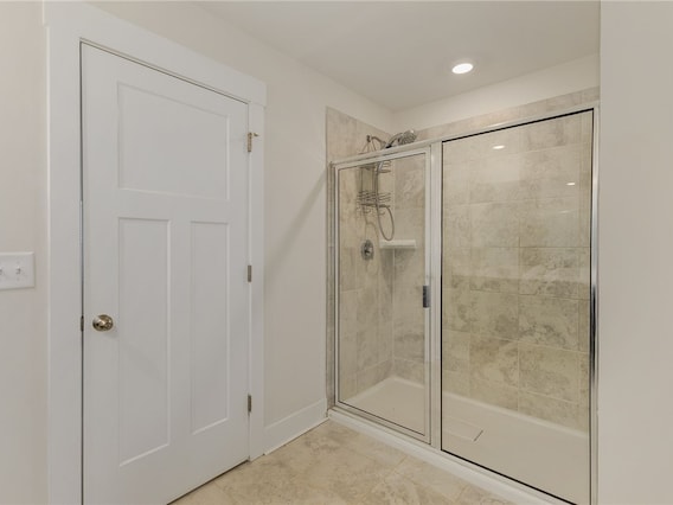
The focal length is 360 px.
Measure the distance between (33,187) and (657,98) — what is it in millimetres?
1701

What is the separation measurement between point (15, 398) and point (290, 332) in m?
1.29

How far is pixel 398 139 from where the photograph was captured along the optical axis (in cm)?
281

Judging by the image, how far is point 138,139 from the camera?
1.53m

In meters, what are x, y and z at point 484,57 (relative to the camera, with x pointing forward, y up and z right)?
(2.24, 1.20, 0.91)

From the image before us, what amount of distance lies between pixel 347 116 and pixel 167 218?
155 centimetres

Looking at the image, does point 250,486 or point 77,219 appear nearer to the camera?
point 77,219

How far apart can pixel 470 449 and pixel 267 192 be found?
186cm

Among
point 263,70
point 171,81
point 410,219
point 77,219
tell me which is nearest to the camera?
point 77,219

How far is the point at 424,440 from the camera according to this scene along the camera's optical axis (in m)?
2.09

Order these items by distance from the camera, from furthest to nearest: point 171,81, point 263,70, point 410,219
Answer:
point 410,219, point 263,70, point 171,81

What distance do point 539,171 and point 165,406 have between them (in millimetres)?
2453

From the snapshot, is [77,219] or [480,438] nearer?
[77,219]

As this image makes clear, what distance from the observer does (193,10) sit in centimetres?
172

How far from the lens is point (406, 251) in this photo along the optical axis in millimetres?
2477

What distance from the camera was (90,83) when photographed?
139cm

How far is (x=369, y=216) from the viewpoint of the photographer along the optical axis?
2629 millimetres

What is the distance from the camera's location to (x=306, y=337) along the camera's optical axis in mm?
2320

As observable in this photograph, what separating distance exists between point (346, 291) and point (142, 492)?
1571 mm

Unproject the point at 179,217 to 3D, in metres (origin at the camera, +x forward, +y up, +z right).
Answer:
(1.67, 0.16, -0.73)

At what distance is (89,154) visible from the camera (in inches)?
55.0

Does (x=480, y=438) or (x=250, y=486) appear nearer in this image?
(x=250, y=486)

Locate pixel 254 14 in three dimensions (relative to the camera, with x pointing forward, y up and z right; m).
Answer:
(1.81, 1.20, -0.42)
